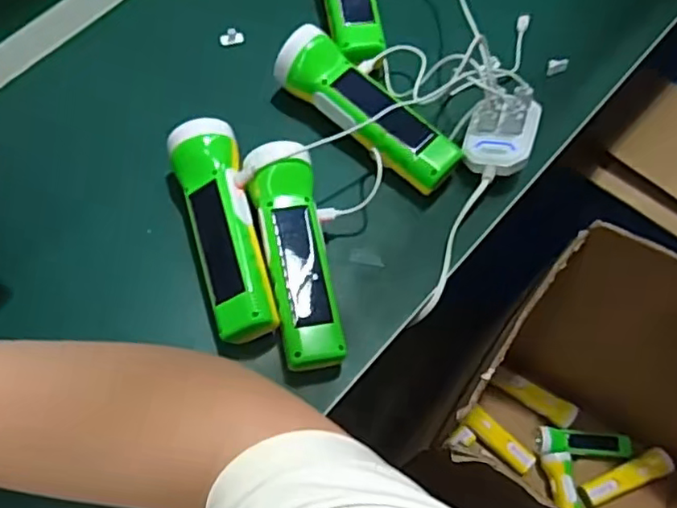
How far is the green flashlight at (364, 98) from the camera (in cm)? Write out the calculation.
Edge pixels: (284, 43), (445, 180)
Physical size ≈ 17.3 cm
Size in the image = √((445 − 284)² + (180 − 43)²) = 211 px
Focal length ≈ 600 px
Depth = focal length × physical size ÷ size in the image = 600 × 17.3 ÷ 211 = 49.2 cm
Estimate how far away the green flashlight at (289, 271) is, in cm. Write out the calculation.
Edge pixels: (270, 142), (314, 370)
Physical size ≈ 17.2 cm
Size in the image = √((314 − 270)² + (370 − 142)²) = 232 px
Depth = focal length × physical size ÷ size in the image = 600 × 17.2 ÷ 232 = 44.5 cm
